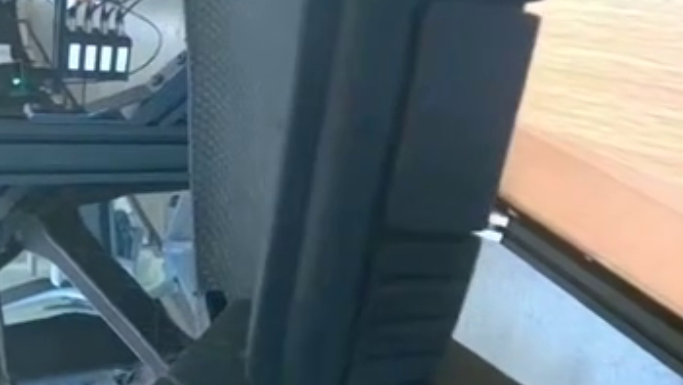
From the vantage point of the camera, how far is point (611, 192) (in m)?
0.39

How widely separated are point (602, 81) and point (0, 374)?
0.52 meters

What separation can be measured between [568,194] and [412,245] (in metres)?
0.37

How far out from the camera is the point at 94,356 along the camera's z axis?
2.84 m

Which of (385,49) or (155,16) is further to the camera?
(155,16)

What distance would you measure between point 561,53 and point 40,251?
1.471 feet

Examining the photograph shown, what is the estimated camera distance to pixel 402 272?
72 millimetres

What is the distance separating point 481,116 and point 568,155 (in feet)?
1.20

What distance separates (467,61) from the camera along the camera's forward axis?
0.212 ft

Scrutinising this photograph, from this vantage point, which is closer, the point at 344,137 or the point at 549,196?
the point at 344,137

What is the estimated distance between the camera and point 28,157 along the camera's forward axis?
1.178ft

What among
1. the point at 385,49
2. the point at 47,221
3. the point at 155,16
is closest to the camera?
the point at 385,49

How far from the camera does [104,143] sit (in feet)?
1.26

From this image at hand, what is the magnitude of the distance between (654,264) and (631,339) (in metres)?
0.04

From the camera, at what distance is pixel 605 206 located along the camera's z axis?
0.39 meters

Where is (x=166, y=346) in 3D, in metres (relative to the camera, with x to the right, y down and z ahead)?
(-0.155, 0.137, 0.542)

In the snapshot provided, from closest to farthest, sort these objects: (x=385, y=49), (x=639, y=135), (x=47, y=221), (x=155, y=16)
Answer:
(x=385, y=49), (x=639, y=135), (x=47, y=221), (x=155, y=16)

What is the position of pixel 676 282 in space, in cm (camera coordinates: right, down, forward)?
(17.8, 4.9, 36.0)

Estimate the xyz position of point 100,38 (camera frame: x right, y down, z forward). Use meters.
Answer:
(-0.674, -0.431, 1.705)

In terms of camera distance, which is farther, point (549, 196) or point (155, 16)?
point (155, 16)

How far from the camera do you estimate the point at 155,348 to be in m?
0.54

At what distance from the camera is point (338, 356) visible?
7.3 centimetres
